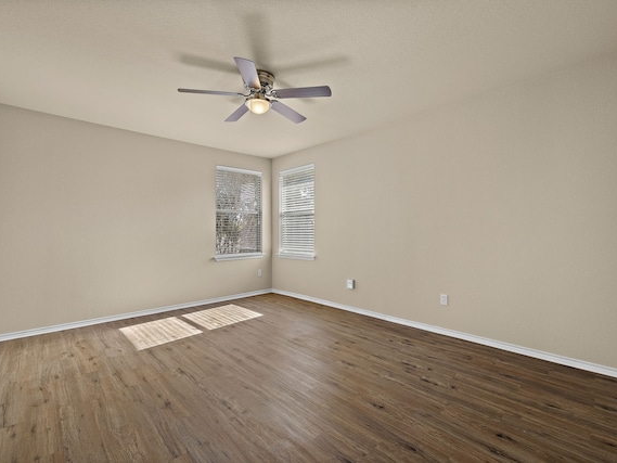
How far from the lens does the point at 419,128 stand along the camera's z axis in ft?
11.9

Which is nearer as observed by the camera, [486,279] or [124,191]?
[486,279]

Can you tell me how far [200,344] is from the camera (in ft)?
10.5

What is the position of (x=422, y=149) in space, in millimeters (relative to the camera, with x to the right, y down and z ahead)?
(1322, -958, 3618)

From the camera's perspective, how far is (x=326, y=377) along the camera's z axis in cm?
246

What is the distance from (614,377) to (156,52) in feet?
14.2

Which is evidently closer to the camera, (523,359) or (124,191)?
(523,359)

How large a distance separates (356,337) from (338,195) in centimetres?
209

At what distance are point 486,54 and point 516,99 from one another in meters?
0.73

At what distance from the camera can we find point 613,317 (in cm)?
245

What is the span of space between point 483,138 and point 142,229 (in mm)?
4301

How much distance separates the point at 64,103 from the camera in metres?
3.27

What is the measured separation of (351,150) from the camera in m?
4.42

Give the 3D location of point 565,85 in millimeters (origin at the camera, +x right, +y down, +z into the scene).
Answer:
(2186, -1246, 2656)

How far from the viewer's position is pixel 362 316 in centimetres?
420

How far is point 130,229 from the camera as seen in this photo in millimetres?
4179

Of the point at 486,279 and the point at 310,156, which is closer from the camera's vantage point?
the point at 486,279

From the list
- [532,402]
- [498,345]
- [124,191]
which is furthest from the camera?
[124,191]

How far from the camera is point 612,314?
2.45 meters

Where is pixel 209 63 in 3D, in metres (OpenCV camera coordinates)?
(-0.80, -1.36, 2.51)

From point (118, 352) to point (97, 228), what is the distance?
174 cm

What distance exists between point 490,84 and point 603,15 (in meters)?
0.91

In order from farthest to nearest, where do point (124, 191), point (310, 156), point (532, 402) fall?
point (310, 156), point (124, 191), point (532, 402)
